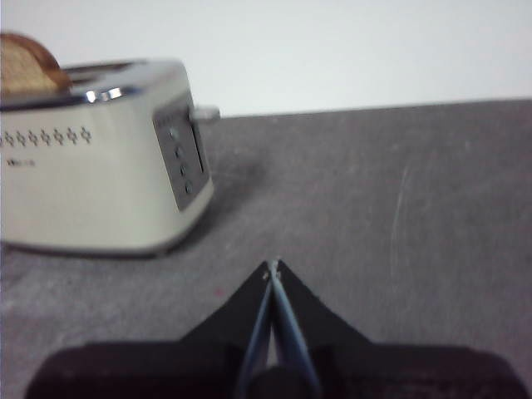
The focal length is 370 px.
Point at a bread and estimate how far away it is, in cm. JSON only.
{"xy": [25, 66], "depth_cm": 33.3}
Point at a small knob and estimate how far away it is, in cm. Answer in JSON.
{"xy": [207, 114], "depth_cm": 39.0}
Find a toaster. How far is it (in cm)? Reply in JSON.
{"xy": [91, 159], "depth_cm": 33.3}
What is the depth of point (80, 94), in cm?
31.0
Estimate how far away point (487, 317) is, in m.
0.286
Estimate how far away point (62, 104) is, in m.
0.312
